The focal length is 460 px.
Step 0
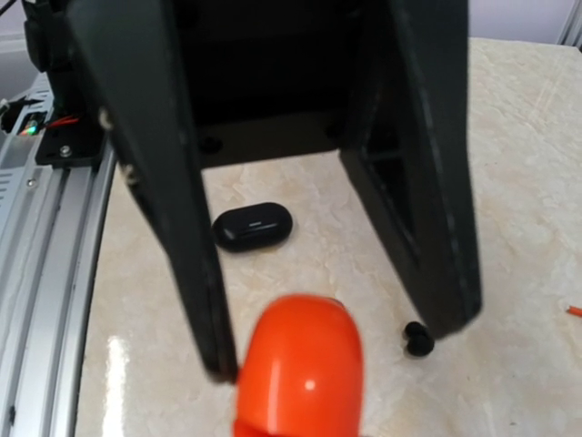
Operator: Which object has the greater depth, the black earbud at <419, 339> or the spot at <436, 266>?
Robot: black earbud at <419, 339>
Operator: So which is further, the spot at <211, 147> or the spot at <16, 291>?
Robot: spot at <16, 291>
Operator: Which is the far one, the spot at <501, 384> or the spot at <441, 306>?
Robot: spot at <501, 384>
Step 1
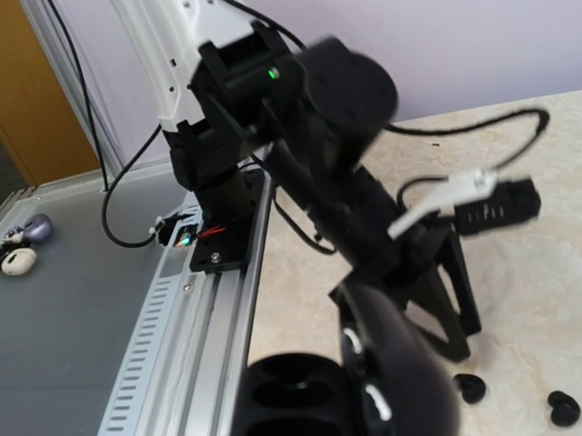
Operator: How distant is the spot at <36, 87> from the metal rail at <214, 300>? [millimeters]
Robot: 1143
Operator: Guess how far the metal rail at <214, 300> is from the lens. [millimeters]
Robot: 480
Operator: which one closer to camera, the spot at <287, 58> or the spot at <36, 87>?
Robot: spot at <287, 58>
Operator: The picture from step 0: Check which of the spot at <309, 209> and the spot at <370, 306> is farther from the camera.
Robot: spot at <309, 209>
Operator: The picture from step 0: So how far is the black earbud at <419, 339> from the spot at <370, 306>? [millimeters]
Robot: 47
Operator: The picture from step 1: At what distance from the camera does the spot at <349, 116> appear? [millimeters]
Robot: 254
